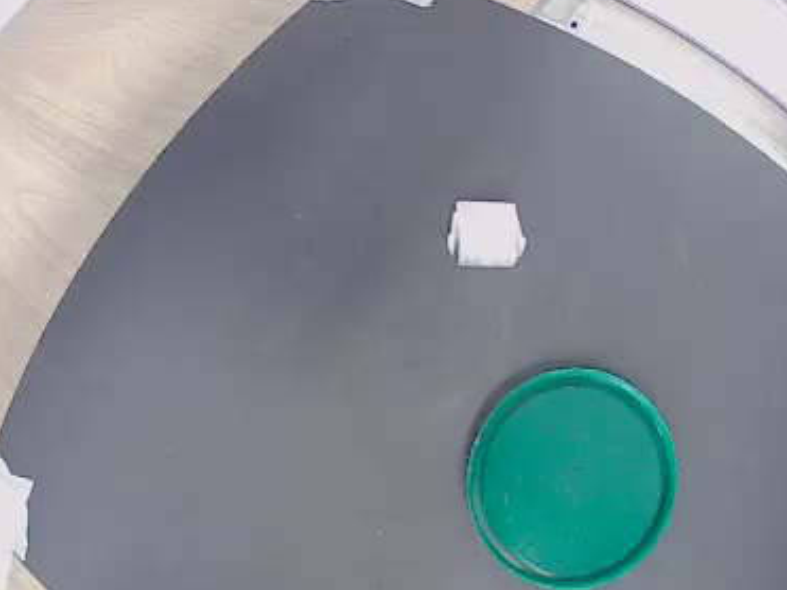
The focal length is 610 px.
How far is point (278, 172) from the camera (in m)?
0.252
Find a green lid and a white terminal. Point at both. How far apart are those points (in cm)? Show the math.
Green lid: pixel (569, 478), depth ≈ 21.7 cm
White terminal: pixel (484, 236), depth ≈ 23.8 cm
Offset across the image ≈ 9.8 cm
Depth offset = 23.8 - 21.7 = 2.1 cm
Total distance = √(offset across the image² + depth offset²) = √(9.8² + 2.1²) = 10.0 cm
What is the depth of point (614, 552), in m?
0.208
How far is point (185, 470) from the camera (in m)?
0.206
